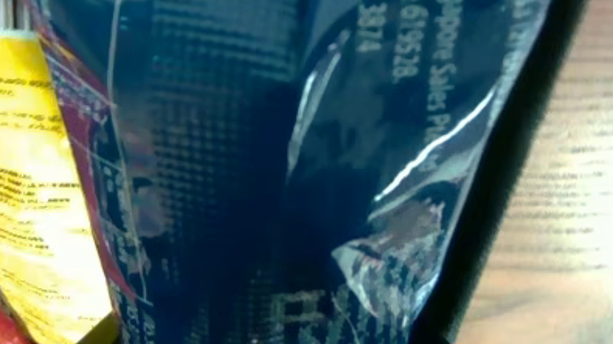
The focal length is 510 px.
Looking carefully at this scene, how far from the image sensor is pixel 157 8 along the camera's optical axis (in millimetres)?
61

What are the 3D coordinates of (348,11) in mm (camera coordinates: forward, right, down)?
(63, 5, -20)

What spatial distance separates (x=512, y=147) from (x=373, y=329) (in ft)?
0.399

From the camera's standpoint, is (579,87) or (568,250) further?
(568,250)

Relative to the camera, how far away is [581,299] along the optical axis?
228 mm

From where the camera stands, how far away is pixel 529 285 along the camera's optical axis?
21.5cm

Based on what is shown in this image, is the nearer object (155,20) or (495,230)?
(155,20)

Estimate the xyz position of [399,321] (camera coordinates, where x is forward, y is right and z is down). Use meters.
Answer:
(0.075, 0.013, 0.021)

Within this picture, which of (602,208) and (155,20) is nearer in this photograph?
(155,20)

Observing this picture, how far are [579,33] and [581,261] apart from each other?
0.100 meters

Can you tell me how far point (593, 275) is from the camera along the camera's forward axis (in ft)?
0.723

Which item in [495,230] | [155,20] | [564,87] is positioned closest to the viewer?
[155,20]

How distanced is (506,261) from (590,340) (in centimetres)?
7.9

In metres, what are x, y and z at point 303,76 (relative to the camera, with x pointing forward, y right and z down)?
(0.065, -0.001, -0.012)

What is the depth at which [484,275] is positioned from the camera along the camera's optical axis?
206 millimetres

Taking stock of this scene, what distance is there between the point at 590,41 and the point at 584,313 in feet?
0.429

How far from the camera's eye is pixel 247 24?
0.063 metres

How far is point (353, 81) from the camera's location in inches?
2.57

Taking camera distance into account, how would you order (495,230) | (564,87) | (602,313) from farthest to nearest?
1. (602,313)
2. (495,230)
3. (564,87)

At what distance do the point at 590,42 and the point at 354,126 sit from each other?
126mm

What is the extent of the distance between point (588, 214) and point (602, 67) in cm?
6.2

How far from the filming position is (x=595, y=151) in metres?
0.183

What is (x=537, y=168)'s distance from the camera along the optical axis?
18.2 cm
